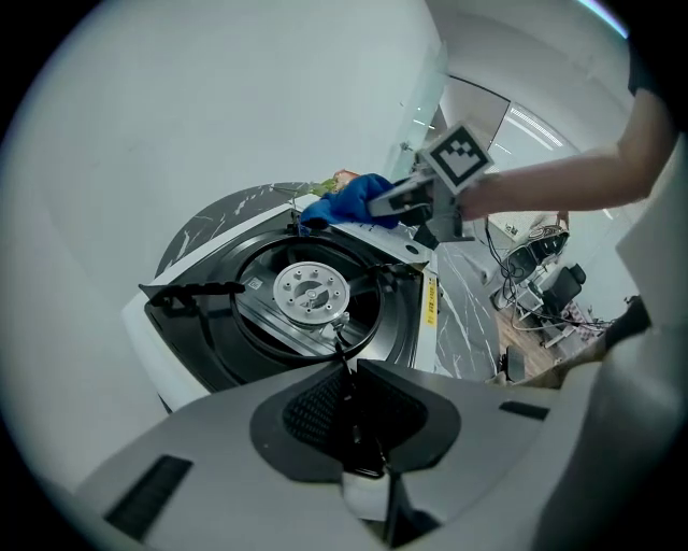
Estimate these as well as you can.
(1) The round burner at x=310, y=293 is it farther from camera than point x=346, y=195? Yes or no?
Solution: no
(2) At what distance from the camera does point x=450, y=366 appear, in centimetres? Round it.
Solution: around 21cm
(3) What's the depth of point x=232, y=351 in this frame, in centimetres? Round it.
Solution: around 9cm
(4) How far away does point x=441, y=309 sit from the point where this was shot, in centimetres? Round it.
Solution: around 29cm
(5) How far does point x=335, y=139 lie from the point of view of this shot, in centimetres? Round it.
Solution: around 95cm
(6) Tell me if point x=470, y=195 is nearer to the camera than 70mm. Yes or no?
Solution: no
